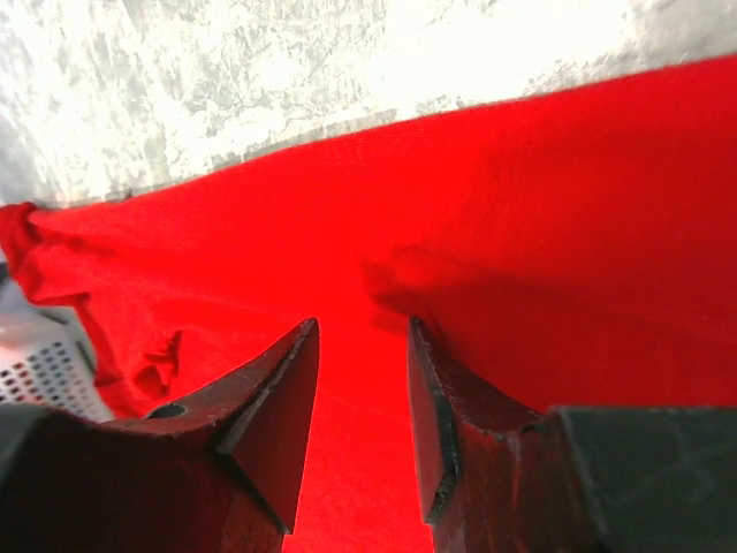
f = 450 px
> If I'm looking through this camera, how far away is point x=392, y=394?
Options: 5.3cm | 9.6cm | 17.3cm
17.3cm
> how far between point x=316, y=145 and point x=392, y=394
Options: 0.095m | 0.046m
0.095m
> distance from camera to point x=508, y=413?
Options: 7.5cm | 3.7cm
7.5cm
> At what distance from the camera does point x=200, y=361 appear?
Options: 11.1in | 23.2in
11.1in
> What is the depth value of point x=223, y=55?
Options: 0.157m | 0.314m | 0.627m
0.157m
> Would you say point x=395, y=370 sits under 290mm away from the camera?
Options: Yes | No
Yes
